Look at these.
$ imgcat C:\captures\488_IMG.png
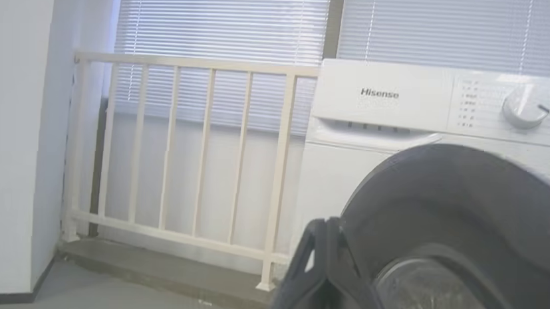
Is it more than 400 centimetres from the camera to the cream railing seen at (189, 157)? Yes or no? no
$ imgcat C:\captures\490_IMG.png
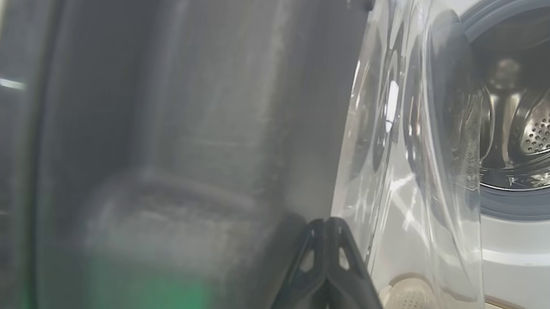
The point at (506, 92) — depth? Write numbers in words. forty-one centimetres
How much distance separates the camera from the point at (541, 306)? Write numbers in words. forty-seven centimetres
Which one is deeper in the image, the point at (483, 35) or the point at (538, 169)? the point at (538, 169)
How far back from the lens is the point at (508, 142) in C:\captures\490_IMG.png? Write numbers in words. forty-four centimetres
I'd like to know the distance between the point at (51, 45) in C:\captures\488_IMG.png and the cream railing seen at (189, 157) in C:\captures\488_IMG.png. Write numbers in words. fifty-nine centimetres
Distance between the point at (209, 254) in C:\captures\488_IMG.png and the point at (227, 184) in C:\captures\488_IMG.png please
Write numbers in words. thirty-four centimetres
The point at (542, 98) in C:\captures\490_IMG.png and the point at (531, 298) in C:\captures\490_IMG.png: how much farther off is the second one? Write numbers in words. seven centimetres
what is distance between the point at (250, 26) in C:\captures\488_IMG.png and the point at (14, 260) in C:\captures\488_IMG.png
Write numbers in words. one hundred nineteen centimetres
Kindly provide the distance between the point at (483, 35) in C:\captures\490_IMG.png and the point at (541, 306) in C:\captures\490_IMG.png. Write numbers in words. forty-five centimetres
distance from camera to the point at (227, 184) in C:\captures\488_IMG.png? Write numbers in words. one hundred thirty-seven centimetres
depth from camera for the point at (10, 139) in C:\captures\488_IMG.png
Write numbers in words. one hundred twenty-four centimetres
